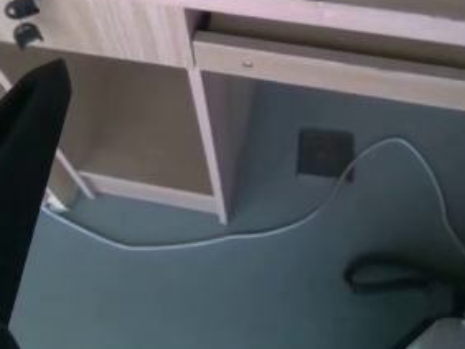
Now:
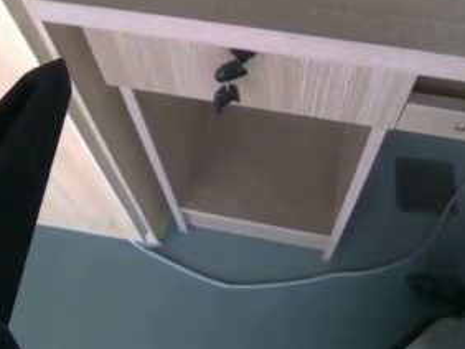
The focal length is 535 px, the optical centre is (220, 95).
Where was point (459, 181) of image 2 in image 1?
[357, 150]
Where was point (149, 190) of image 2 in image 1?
hidden
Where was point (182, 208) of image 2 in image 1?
[79, 171]
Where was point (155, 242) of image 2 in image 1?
[62, 207]
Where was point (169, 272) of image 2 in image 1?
[76, 236]
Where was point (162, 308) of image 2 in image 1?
[65, 268]
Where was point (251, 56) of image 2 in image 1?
out of view
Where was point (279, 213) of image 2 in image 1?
[170, 175]
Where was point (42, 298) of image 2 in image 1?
out of view
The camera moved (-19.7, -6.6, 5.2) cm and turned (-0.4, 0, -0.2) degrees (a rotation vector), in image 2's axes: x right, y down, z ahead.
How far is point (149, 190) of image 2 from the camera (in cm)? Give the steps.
Same point in image 1: hidden, so can't triangulate
Depth by eye ≈ 88.4 cm
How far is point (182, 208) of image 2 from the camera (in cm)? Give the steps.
Same point in image 1: (79, 171)
Lens distortion: small
Corrected for the turn = (79, 171) rotated by (0.4, 0, 0.2) degrees = (79, 167)
Parallax in x = 79 - 182 = -103 px
Pixels from centre = 79 - 220 = -141 px
Depth = (focal length · move right - pixels from centre · move ahead) / parallax = (535 · (-19.7) - (-141) · 5.2) / (-103) = (-10539.5 - (-733.2)) / (-103) = -9806.3 / (-103) = 95.2 cm
